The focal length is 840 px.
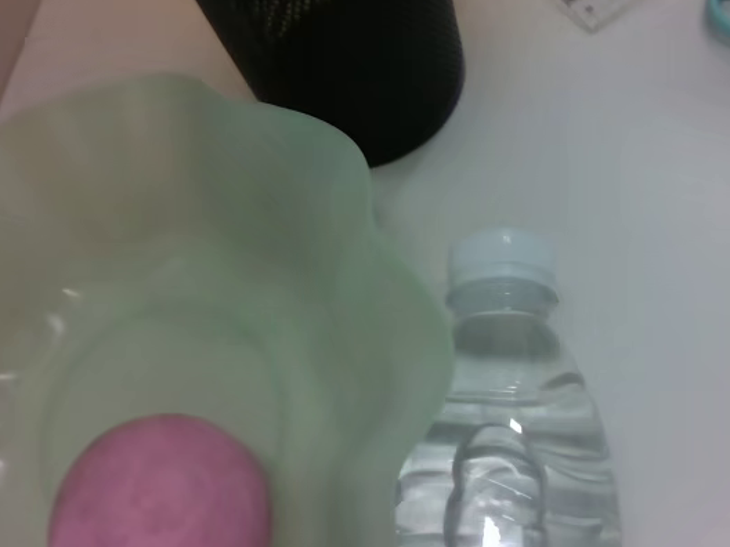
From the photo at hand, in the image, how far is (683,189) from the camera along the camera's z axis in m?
0.285

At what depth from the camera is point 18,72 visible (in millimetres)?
382

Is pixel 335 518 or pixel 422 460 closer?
pixel 422 460

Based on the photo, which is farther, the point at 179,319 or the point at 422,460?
the point at 179,319

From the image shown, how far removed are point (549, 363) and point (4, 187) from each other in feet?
0.638

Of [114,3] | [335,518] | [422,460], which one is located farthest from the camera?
[114,3]

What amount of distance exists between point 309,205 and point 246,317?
5.6 cm

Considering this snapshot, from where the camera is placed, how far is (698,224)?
0.280 meters

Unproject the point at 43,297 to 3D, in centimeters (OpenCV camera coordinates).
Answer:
(-11.9, 0.9, 31.4)

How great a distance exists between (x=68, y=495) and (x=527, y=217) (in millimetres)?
173

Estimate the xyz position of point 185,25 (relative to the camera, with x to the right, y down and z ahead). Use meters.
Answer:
(-0.078, -0.108, 0.369)

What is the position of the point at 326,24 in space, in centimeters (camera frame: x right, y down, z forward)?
(-1.1, -7.2, 24.3)

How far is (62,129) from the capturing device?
0.961ft

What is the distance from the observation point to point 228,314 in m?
0.306

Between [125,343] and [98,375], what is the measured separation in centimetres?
1.5

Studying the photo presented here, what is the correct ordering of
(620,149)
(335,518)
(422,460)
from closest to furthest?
1. (422,460)
2. (335,518)
3. (620,149)

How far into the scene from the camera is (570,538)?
217 mm

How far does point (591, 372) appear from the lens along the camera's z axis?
0.270 metres

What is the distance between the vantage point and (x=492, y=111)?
315mm

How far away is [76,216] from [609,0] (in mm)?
212

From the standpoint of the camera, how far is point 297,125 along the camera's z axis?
0.263m

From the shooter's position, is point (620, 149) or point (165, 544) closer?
point (165, 544)

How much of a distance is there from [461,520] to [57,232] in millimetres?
181
